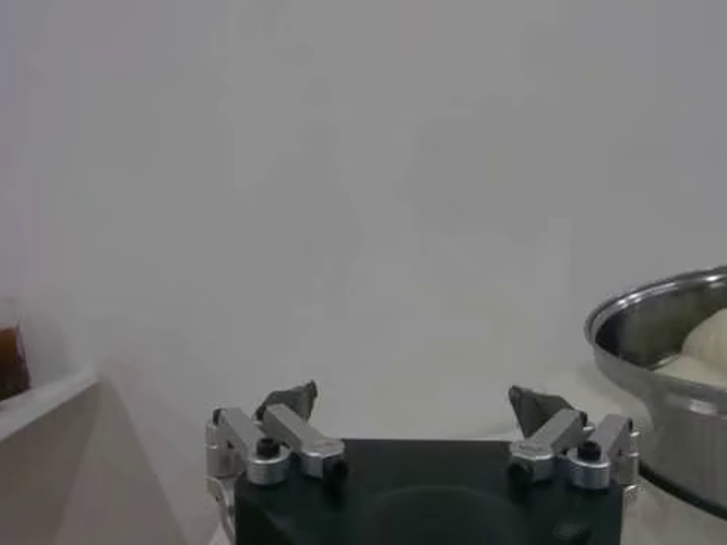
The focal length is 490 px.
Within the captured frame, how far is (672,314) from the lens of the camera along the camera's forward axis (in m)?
0.417

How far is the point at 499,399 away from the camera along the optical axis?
26.29 inches

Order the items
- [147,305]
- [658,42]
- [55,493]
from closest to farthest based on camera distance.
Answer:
[658,42], [147,305], [55,493]

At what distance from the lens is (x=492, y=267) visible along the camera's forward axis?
63.9 centimetres

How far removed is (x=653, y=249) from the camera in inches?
24.29

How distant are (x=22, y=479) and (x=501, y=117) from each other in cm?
85.4

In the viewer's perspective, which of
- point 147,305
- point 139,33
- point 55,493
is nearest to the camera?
point 139,33

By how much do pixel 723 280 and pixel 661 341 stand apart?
0.264ft

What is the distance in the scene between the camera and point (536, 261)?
0.633 meters

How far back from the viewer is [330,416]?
0.692 metres

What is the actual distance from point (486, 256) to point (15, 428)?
0.588 meters

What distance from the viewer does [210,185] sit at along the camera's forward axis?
2.130 feet

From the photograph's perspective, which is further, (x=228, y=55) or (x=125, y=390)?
(x=125, y=390)

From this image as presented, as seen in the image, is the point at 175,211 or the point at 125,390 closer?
the point at 175,211

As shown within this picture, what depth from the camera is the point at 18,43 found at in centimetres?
63.6

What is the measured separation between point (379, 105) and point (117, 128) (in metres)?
0.338

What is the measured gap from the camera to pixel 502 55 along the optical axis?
59.3cm

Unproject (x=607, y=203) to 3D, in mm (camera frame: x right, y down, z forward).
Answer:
(318, -89, 613)

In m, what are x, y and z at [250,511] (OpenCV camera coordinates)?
(-0.031, 0.067, 0.138)

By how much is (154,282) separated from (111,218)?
0.327ft

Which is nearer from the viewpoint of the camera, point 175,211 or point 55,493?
point 175,211

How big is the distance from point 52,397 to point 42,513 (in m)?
0.258

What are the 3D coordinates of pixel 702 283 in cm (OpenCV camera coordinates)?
(30.7, 1.0, 41.9)
